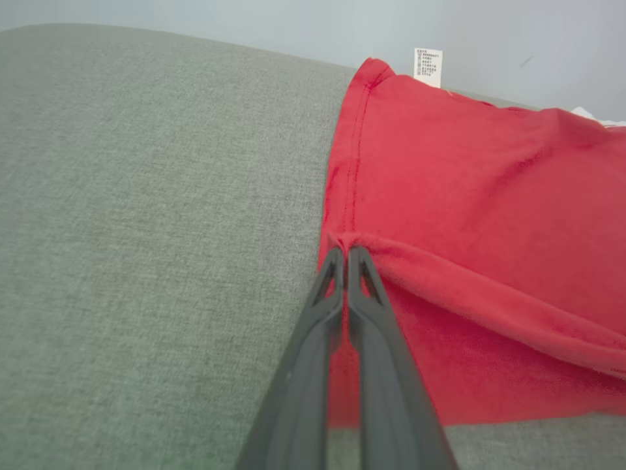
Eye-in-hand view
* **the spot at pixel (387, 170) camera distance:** 19.4 cm.
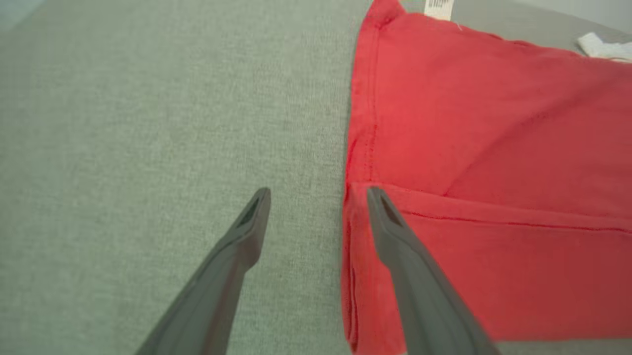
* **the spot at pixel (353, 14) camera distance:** 21.4 cm.
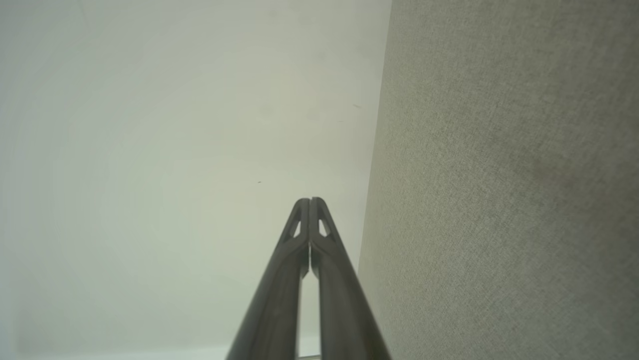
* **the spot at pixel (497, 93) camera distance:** 16.2 cm.
